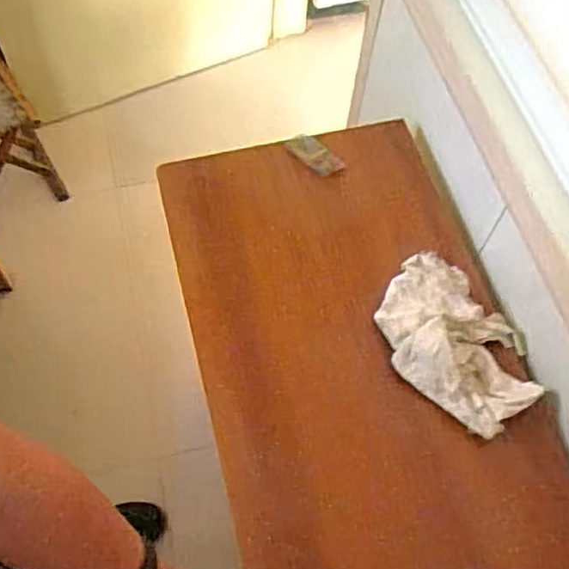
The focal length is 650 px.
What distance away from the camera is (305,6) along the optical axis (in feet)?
6.388

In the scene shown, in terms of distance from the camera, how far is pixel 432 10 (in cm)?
98.5

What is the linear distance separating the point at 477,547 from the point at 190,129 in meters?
1.538

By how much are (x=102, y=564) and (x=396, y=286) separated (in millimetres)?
506

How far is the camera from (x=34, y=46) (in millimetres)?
1766

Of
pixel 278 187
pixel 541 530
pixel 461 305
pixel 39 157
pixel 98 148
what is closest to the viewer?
pixel 541 530

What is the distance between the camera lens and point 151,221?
185.3cm

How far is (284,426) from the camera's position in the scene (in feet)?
2.897

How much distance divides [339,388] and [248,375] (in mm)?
124

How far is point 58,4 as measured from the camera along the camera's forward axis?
1.692 metres

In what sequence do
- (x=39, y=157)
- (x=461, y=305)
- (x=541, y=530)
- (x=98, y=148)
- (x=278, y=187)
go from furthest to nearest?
(x=98, y=148) → (x=39, y=157) → (x=278, y=187) → (x=461, y=305) → (x=541, y=530)

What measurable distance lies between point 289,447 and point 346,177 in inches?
15.57

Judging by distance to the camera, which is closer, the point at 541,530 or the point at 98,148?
the point at 541,530

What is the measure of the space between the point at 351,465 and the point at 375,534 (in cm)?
9.1

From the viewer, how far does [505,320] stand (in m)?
0.853

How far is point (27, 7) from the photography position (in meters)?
1.676

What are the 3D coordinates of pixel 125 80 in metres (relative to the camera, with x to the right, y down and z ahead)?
(-0.447, -0.575, 1.848)

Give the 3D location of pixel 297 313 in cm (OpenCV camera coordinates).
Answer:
(1.8, 3.9, 89.1)

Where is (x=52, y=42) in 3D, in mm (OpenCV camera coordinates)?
(-621, -648, 1752)

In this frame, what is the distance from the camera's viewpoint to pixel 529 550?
77.2 cm

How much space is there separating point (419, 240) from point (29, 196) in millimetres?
1313

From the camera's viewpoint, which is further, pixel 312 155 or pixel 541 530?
pixel 312 155

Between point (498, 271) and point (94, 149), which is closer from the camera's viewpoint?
point (498, 271)
